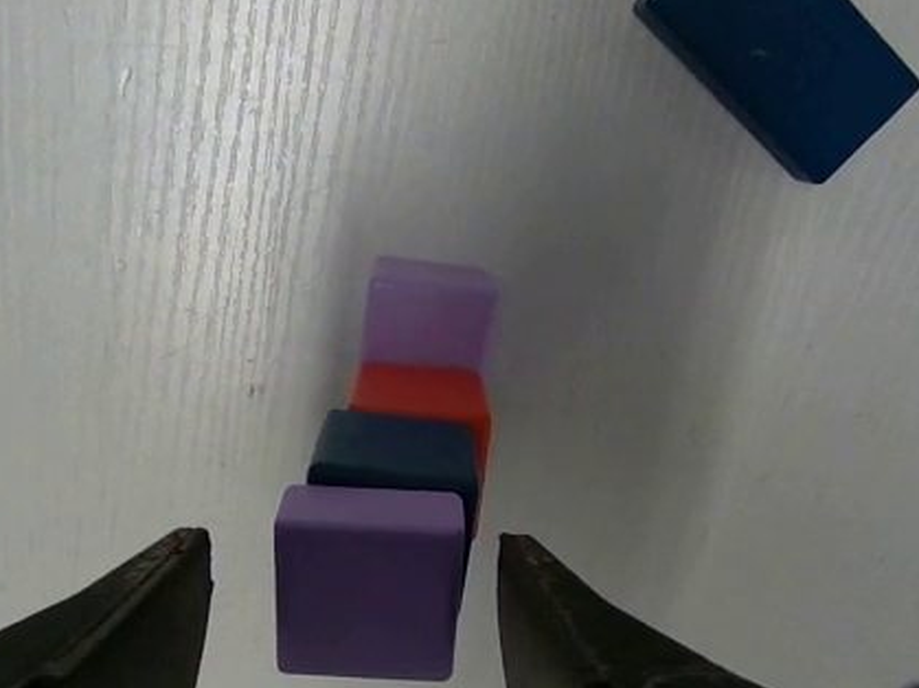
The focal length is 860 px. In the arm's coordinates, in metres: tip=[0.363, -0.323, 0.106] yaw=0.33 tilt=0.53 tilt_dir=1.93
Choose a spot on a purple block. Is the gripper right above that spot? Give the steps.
Purple block: pixel (371, 581)
Spot straight below the gripper: (349, 552)
Offset right in the image ~ 0.004 m
Offset up in the image ~ 0.001 m
Image right, in the arm's axes = (cos(yaw), sin(yaw)) = (cos(0.33), sin(0.33)) = (0.946, 0.324)
Image up, in the arm's axes = (-sin(yaw), cos(yaw)) = (-0.324, 0.946)
Move = offset right * image right + offset up * image up = 0.004 * (0.946, 0.324) + 0.001 * (-0.324, 0.946) = (0.003, 0.002) m
New position = tip + move = (0.363, -0.323) + (0.003, 0.002) = (0.366, -0.321) m
Length of the move = sqrt(0.003**2 + 0.002**2) = 0.004 m
Lined up (within 0.02 m)? 0.004 < 0.02, so yes
